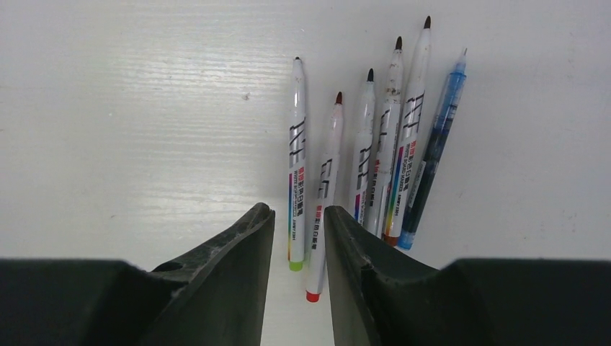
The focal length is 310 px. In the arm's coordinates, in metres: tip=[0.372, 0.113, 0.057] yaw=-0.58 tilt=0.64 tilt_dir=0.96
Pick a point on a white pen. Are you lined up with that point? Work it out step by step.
White pen: pixel (329, 166)
Going straight down, the gripper lands at: (297, 186)
Offset right in the image ≈ 0.019 m
Offset up in the image ≈ 0.011 m
Image right, in the arm's axes = (cos(yaw), sin(yaw)) = (cos(-0.58), sin(-0.58)) = (0.836, -0.548)
Image up, in the arm's axes = (-sin(yaw), cos(yaw)) = (0.548, 0.836)
Move = offset right · image right + offset up · image up = 0.019 · (0.836, -0.548) + 0.011 · (0.548, 0.836) = (0.022, -0.001) m
Target = tip + move = (0.372, 0.113) + (0.022, -0.001) = (0.394, 0.112) m
Length of the move = √(0.022² + (-0.001)²) = 0.022 m
Lined up (within 0.02 m)? 0.022 ≥ 0.02, so no
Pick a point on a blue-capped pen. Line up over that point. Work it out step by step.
Blue-capped pen: pixel (450, 97)
Going straight down, the gripper lands at: (297, 186)
Offset right in the image ≈ 0.088 m
Offset up in the image ≈ 0.053 m
Image right, in the arm's axes = (cos(yaw), sin(yaw)) = (cos(-0.58), sin(-0.58)) = (0.836, -0.548)
Image up, in the arm's axes = (-sin(yaw), cos(yaw)) = (0.548, 0.836)
Move = offset right · image right + offset up · image up = 0.088 · (0.836, -0.548) + 0.053 · (0.548, 0.836) = (0.103, -0.004) m
Target = tip + move = (0.372, 0.113) + (0.103, -0.004) = (0.475, 0.109) m
Length of the move = √(0.103² + (-0.004)²) = 0.103 m
Lined up to begin with (within 0.02 m)? 0.103 ≥ 0.02, so no
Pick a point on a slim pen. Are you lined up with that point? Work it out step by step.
Slim pen: pixel (414, 91)
Going straight down, the gripper lands at: (297, 186)
Offset right in the image ≈ 0.066 m
Offset up in the image ≈ 0.055 m
Image right, in the arm's axes = (cos(yaw), sin(yaw)) = (cos(-0.58), sin(-0.58)) = (0.836, -0.548)
Image up, in the arm's axes = (-sin(yaw), cos(yaw)) = (0.548, 0.836)
Move = offset right · image right + offset up · image up = 0.066 · (0.836, -0.548) + 0.055 · (0.548, 0.836) = (0.085, 0.010) m
Target = tip + move = (0.372, 0.113) + (0.085, 0.010) = (0.457, 0.123) m
Length of the move = √(0.085² + 0.010²) = 0.086 m
Lined up (within 0.02 m)? 0.086 ≥ 0.02, so no
